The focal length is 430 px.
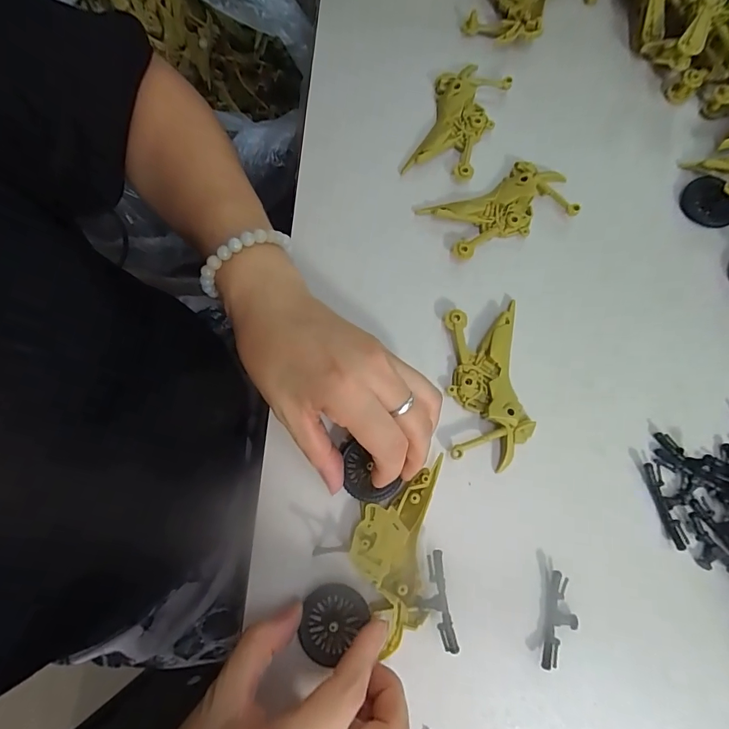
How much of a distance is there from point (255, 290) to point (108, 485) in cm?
29.9

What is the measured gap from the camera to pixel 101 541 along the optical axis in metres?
0.384

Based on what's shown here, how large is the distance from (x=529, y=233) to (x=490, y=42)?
165 mm

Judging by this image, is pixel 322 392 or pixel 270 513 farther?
pixel 270 513

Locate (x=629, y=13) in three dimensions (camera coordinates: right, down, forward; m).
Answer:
(0.211, -0.280, 0.339)

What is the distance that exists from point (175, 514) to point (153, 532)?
2.4cm

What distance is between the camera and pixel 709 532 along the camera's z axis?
0.810 ft

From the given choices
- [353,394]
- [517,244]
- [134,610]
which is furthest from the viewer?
[134,610]

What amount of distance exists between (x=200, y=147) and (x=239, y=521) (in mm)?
331

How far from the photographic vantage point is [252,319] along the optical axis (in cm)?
21.6

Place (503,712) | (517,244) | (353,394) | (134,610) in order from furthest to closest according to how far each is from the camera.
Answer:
(134,610) > (517,244) > (503,712) > (353,394)

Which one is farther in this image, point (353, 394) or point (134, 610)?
point (134, 610)

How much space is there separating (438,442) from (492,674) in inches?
5.03

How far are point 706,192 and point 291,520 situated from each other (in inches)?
14.01

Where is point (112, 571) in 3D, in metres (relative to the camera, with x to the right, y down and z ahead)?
(-0.224, 0.184, 0.378)

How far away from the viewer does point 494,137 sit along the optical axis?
0.310 meters

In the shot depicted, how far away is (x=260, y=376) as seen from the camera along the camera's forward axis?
21.7 cm

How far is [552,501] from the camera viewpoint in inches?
9.96

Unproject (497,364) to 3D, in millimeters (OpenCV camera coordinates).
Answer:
(82, 0, 264)

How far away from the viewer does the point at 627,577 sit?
0.242 meters

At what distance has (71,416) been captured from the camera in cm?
39.1

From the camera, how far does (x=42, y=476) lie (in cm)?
37.8
